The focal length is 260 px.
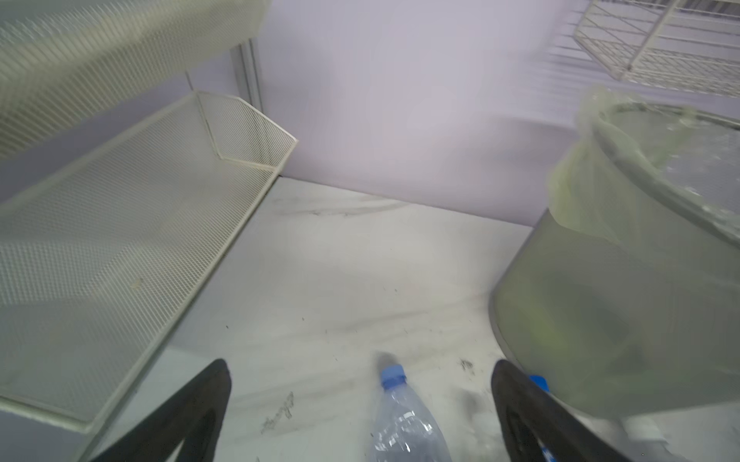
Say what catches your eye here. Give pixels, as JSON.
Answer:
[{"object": "blue-capped clear bottle", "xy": [400, 416]}]

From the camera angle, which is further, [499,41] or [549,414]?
[499,41]

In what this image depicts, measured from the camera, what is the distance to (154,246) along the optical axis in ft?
0.950

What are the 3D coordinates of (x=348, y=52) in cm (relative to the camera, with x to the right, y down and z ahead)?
(-2.4, -27.6, 43.9)

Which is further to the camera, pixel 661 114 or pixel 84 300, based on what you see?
pixel 661 114

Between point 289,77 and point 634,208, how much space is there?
513 millimetres

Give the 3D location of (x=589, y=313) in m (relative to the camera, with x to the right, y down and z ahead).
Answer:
(0.227, 0.080, 0.260)

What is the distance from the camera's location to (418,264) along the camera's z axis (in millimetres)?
477

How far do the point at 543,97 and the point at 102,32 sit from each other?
0.530 metres

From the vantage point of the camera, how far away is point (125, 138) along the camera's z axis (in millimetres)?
263

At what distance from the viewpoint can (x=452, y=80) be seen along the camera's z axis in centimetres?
43.5

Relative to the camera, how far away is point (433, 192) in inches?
23.20

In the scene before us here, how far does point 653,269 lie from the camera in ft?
0.652

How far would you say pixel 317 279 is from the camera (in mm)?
438

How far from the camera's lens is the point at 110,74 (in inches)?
5.56

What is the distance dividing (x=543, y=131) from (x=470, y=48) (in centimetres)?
19.1

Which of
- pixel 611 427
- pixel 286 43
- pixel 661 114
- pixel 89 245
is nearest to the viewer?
pixel 89 245

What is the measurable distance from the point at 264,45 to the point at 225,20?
288mm
